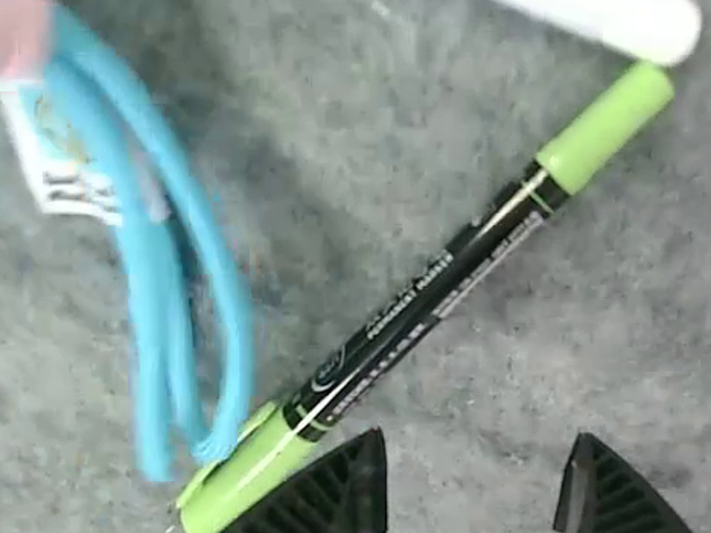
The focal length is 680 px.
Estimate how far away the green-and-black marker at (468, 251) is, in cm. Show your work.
Actual size ≈ 14.2 cm
Endpoints: (186, 529), (655, 68)
Apparent size = √((655 − 186)² + (529 − 68)²) = 658 px
Distance from the camera = focal length × actual size / apparent size = 680 × 14.2 / 658 = 14.7 cm
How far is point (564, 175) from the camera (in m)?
0.131
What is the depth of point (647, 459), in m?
0.163
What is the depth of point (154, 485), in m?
0.172
